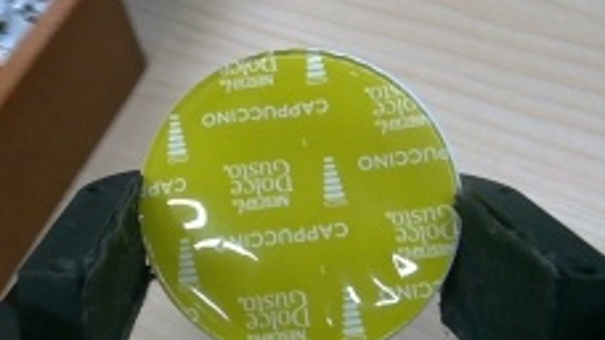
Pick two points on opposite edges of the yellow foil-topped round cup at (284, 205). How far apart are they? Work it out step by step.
Actual size ≈ 4.9 cm
Edges: (141, 205), (452, 205)
Size in the image = 452 - 141 = 311 px
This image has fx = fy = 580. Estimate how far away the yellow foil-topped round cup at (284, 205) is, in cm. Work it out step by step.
Depth = focal length * actual size / size in the image = 580 * 4.9 / 311 = 9.1 cm
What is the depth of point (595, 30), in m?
0.198
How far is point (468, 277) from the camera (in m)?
0.087
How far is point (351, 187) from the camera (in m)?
0.090
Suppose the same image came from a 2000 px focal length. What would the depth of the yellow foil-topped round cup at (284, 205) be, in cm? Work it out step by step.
Depth = focal length * actual size / size in the image = 2000 * 4.9 / 311 = 31.5 cm
